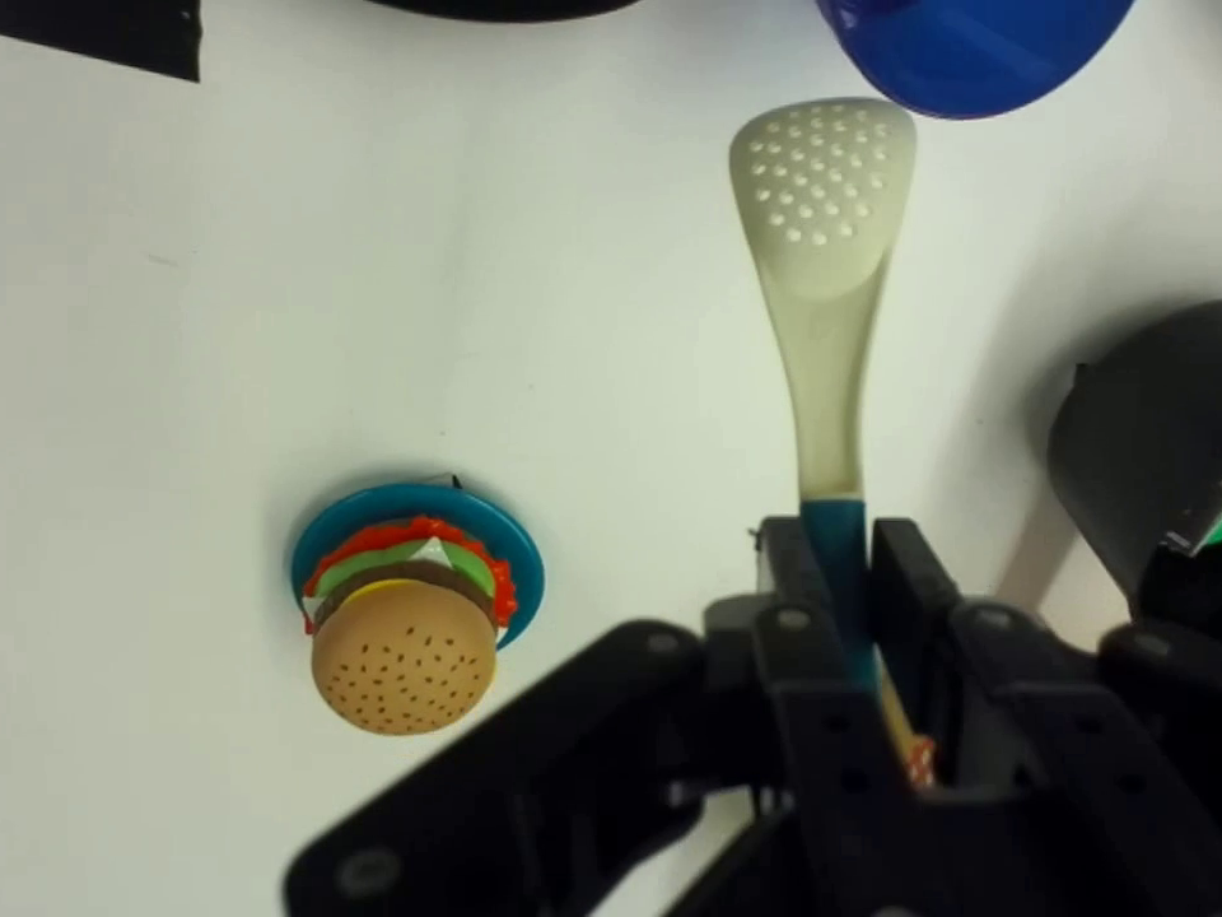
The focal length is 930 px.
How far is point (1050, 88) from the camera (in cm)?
24.5
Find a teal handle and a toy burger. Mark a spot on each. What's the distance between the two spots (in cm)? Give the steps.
Teal handle: at (836, 517), depth ≈ 16.9 cm
Toy burger: at (418, 571), depth ≈ 34.6 cm
Gap in the image plane ≈ 12.6 cm
Depth gap = 34.6 - 16.9 = 17.7 cm
Straight-line distance = √(gap in the image plane² + depth gap²) = √(12.6² + 17.7²) = 21.7 cm
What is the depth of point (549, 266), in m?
0.330
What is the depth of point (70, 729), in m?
0.418
